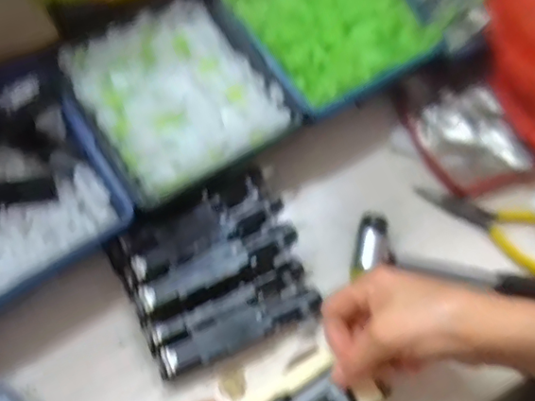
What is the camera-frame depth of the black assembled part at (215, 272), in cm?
38.3
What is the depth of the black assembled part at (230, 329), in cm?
38.0
